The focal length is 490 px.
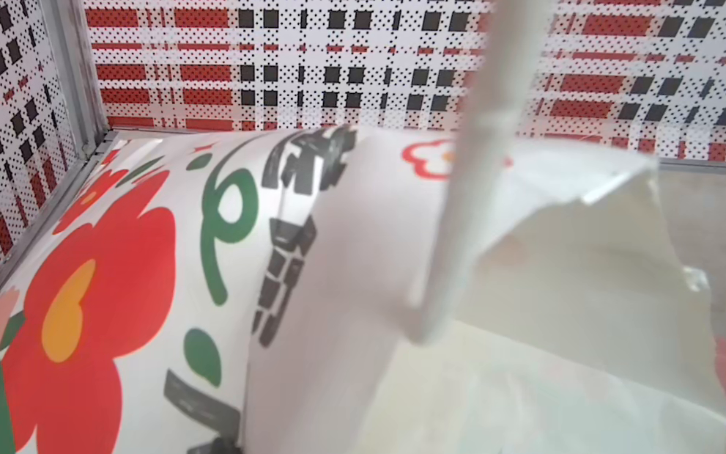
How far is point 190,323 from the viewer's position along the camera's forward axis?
0.392 feet

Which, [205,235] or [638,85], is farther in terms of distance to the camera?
[638,85]

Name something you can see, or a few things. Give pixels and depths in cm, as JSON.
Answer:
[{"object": "paper bag", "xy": [110, 330], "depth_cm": 12.1}]

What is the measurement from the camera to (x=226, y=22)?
570mm

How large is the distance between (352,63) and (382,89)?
2.06 inches

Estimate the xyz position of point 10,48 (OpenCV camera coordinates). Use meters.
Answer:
(-0.377, -0.179, 0.445)

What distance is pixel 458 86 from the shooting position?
25.93 inches

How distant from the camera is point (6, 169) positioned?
18.15 inches

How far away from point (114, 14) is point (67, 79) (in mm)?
100

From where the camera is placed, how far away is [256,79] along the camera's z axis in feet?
2.048

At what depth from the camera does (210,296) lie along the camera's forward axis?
0.121 m

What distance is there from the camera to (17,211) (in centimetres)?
48.9

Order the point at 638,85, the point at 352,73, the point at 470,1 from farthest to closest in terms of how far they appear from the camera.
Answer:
the point at 638,85
the point at 352,73
the point at 470,1

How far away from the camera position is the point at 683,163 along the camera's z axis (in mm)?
698

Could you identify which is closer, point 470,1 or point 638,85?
point 470,1

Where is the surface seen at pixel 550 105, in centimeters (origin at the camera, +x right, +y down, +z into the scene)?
(22.4, -14.6, 68.8)

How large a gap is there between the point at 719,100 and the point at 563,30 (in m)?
0.213

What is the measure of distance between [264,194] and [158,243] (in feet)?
0.107
